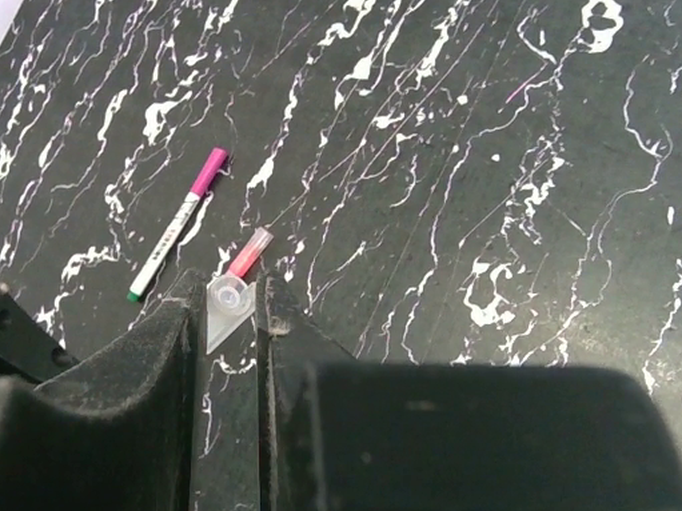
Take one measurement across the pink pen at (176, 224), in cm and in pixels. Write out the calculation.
Physical size ≈ 14.3 cm
Edge pixels: (130, 301), (222, 149)
Size in the image = √((222 − 130)² + (301 − 149)²) = 178 px
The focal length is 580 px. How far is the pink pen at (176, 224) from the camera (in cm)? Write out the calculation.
Depth = focal length × physical size ÷ size in the image = 580 × 14.3 ÷ 178 = 46.6 cm
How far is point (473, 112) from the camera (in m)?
0.394
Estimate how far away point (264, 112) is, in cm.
46.6
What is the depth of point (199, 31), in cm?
51.9
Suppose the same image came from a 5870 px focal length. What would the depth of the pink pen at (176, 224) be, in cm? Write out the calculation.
Depth = focal length × physical size ÷ size in the image = 5870 × 14.3 ÷ 178 = 471.6 cm
